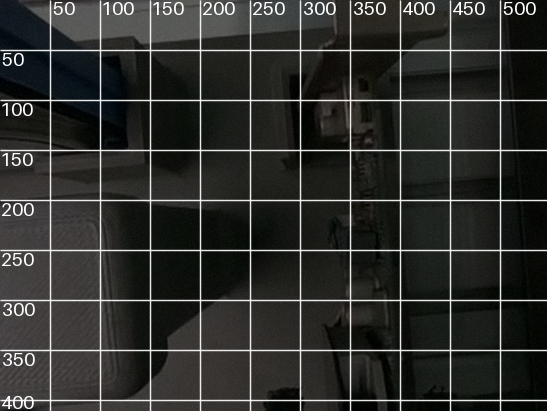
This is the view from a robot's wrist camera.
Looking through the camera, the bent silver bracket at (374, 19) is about 103 mm away.
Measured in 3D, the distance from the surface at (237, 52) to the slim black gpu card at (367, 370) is 128 mm.
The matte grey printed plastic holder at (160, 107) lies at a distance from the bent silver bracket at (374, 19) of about 114 mm.
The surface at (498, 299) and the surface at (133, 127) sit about 140 mm from each other.
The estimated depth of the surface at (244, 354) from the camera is 223 mm.
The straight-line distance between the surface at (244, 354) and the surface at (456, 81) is 125 mm.
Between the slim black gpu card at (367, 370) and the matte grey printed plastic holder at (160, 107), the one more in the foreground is the slim black gpu card.
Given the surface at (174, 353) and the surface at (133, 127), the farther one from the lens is the surface at (174, 353).
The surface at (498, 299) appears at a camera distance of 221 mm.
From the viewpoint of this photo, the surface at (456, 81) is 223 mm away.
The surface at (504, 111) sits 221 mm from the camera.
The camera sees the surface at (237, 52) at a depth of 226 mm.
